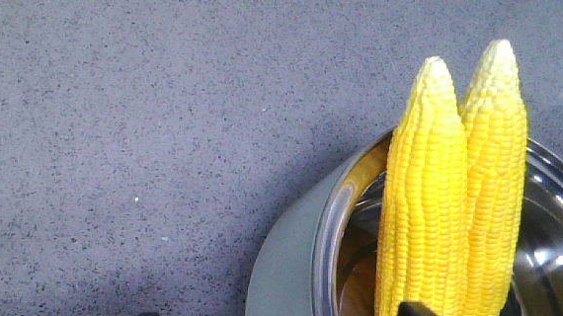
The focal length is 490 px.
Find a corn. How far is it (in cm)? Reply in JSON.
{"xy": [421, 231], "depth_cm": 27.0}
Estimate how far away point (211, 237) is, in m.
0.373
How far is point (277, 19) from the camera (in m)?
0.476
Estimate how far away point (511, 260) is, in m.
0.303
